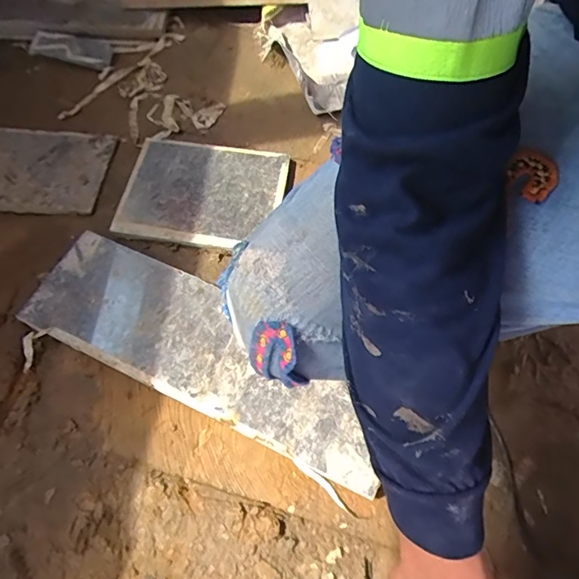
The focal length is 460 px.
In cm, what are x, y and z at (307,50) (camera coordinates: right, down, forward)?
(3.3, -44.8, 85.3)

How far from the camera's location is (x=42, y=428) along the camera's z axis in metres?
0.538

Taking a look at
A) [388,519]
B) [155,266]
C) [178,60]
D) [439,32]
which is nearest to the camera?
[439,32]

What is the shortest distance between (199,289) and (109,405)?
0.583 ft

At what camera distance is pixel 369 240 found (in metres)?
0.240

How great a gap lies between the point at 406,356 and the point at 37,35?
0.899 m

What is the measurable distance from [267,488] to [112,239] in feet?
1.309

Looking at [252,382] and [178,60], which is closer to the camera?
[252,382]

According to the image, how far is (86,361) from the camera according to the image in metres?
0.579

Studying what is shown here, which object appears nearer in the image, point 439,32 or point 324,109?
point 439,32

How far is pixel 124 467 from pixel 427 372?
0.400m

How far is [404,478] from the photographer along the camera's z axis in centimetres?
26.2

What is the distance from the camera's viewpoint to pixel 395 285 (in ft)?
0.780

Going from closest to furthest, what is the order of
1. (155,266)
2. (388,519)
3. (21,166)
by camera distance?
(388,519) → (155,266) → (21,166)

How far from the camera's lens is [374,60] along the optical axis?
0.717 feet

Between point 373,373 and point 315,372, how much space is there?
68 millimetres

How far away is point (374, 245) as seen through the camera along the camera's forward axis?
9.43 inches

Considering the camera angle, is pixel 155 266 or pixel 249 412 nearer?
pixel 249 412

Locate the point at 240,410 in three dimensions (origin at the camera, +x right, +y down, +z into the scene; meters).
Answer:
(-0.056, 0.141, 0.529)

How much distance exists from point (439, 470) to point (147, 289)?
45.2 centimetres

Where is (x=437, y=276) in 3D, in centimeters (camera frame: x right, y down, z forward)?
(7.5, -0.7, 23.1)

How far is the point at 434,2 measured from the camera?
0.609 feet

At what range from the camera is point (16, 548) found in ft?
1.586
